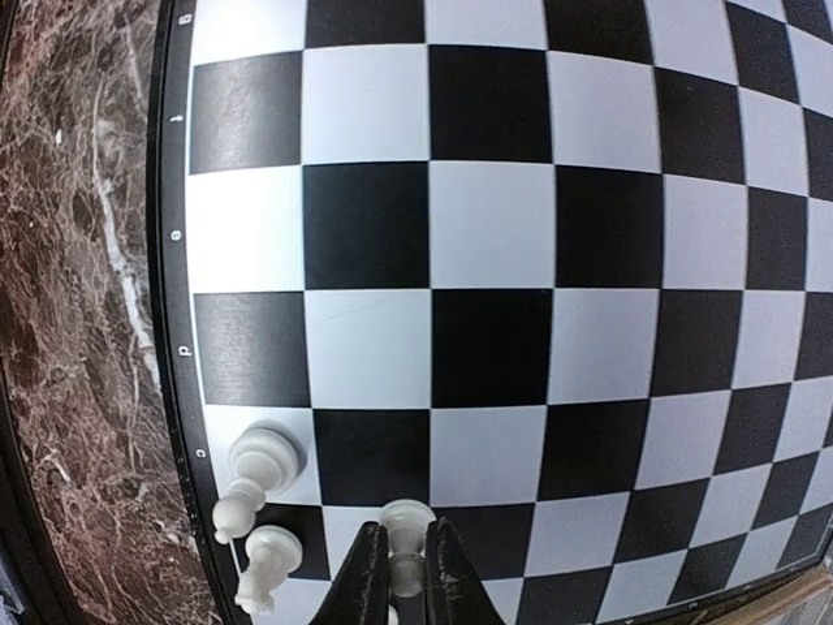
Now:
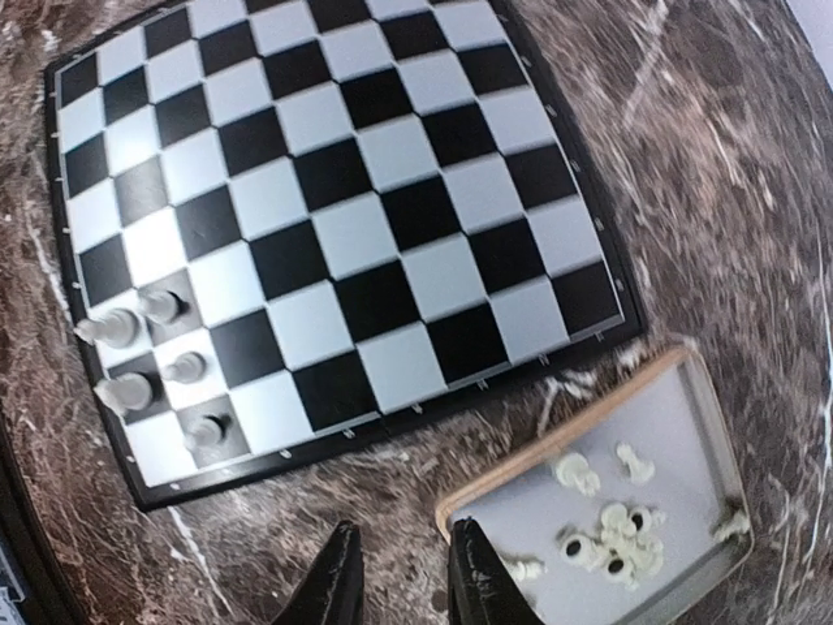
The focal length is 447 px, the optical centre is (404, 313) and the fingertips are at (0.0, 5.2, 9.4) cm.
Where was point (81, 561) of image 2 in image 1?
[113, 621]
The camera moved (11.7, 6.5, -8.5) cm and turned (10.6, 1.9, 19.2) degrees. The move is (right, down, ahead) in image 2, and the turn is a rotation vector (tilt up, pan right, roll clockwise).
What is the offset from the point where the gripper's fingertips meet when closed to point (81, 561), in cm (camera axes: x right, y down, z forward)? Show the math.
Match in image 1: (113, 621)
Lens distortion: too large to triangulate
Estimated depth ~ 20.1 cm
Right of the camera ~ -20.5 cm
Down from the camera ~ 15.8 cm
Offset = (right, down, depth) - fingertips = (-20.5, 15.8, 20.1) - (0.0, 5.2, 9.4) = (-20.5, 10.6, 10.7) cm
Between the fingers? no
